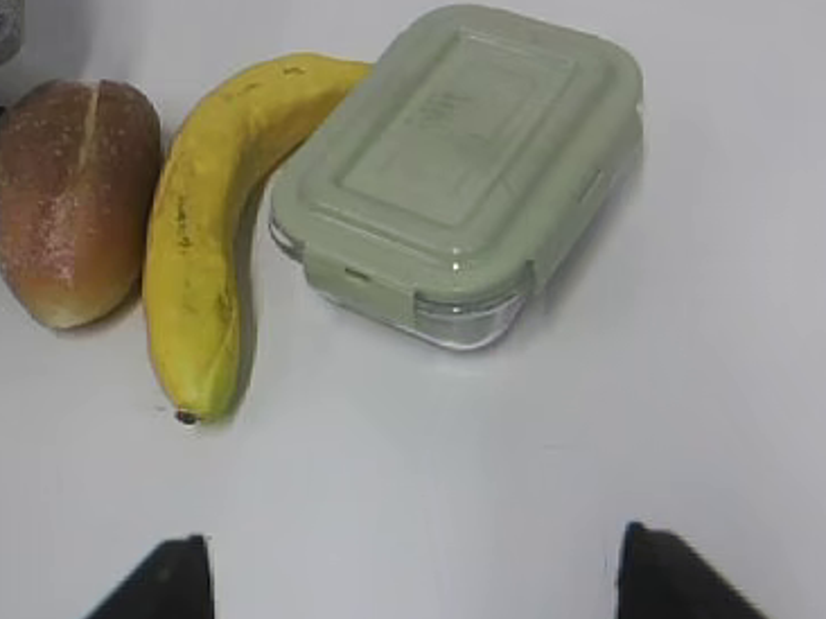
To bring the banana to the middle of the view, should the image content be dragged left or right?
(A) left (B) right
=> B
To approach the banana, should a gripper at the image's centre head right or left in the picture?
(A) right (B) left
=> B
